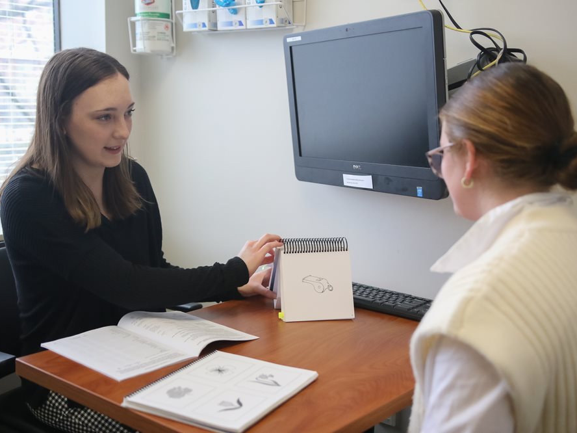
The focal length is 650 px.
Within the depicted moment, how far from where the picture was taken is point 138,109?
8.62 feet

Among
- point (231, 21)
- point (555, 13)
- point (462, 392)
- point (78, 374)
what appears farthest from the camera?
point (231, 21)

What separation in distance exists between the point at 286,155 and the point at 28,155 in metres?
0.84

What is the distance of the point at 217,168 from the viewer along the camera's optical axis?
241cm

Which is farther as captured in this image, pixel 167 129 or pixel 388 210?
pixel 167 129

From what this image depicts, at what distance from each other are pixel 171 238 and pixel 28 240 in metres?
1.10

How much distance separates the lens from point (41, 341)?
1.63m

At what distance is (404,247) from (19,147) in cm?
160

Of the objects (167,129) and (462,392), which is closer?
(462,392)

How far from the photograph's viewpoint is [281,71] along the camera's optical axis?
2139mm

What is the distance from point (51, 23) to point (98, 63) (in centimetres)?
114

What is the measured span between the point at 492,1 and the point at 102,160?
3.52 feet

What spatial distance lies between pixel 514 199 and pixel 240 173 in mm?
1451

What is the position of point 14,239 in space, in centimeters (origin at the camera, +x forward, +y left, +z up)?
(157, 67, -6)

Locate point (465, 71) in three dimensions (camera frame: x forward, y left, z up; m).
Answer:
(1.60, -0.44, 0.36)

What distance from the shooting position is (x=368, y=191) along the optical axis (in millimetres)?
1967

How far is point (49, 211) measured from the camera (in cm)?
154

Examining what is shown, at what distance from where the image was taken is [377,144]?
1.76 metres

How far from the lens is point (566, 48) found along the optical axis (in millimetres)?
1513

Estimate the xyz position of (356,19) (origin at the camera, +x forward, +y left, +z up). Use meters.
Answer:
(1.91, -0.20, 0.58)

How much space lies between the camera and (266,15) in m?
2.04

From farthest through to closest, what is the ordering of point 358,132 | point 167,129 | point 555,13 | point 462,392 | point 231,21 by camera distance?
point 167,129 > point 231,21 > point 358,132 > point 555,13 > point 462,392
